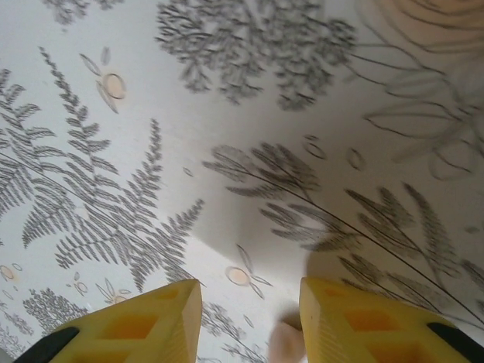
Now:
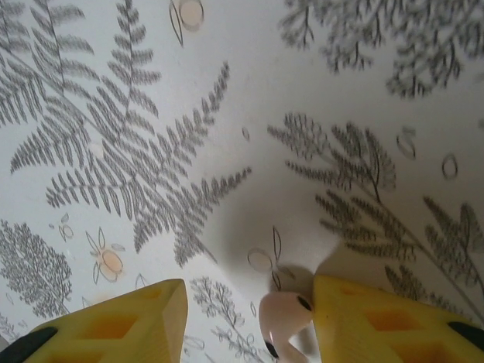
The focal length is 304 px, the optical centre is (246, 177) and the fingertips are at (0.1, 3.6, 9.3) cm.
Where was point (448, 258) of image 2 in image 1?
[387, 237]
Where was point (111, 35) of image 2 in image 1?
[63, 119]
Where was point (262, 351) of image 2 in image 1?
[269, 358]
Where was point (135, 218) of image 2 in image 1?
[129, 263]
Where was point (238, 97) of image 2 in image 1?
[171, 143]
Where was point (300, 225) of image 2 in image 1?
[258, 238]
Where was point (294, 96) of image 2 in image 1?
[213, 132]
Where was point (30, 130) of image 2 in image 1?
[28, 209]
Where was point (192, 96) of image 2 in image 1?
[137, 151]
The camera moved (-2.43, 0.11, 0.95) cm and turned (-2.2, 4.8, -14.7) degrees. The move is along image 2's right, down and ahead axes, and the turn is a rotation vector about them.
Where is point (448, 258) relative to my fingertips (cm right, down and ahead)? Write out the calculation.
Match in image 1: (387, 237)
Lens distortion: small
With the camera's turn undone = (387, 237) rotated by (2.2, -4.8, 14.7) degrees = (339, 253)
Disparity in x = 339 − 448 = -109 px
Pixels from centre = 339 − 246 = 93 px
Depth = (focal length × move right − pixels from centre × move ahead) / disparity = (304 × (-2.43) − 93 × 0.95) / (-109) = (-738.72 − 88.35) / (-109) = -827.07 / (-109) = 7.6 cm
Right of the camera = (x − centre x) × depth / focal length = (448 − 246) × 7.6 / 304 = 5.0 cm
Down from the camera = (y − centre y) × depth / focal length = (258 − 177) × 7.6 / 304 = 2.0 cm
From the fingertips = (right, down, depth) − fingertips = (5.0, 2.0, 7.6) − (0.1, 3.6, 9.3) = (4.9, -1.6, -1.7) cm
Between the fingers? no
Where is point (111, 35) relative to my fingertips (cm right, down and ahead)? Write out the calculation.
Match in image 1: (63, 119)
Lens distortion: small
With the camera's turn undone = (63, 119) rotated by (2.2, -4.8, 14.7) degrees = (48, 52)
Disparity in x = 48 − 111 = -63 px
Pixels from centre = 48 − 246 = -198 px
Depth = (focal length × move right − pixels from centre × move ahead) / disparity = (304 × (-2.43) − (-198) × 0.95) / (-63) = (-738.72 − (-188.1)) / (-63) = -550.62 / (-63) = 8.7 cm
Right of the camera = (x − centre x) × depth / focal length = (111 − 246) × 8.7 / 304 = -3.9 cm
Down from the camera = (y − centre y) × depth / focal length = (35 − 177) × 8.7 / 304 = -4.1 cm
From the fingertips = (right, down, depth) − fingertips = (-3.9, -4.1, 8.7) − (0.1, 3.6, 9.3) = (-4.0, -7.7, -0.6) cm
Between the fingers? no
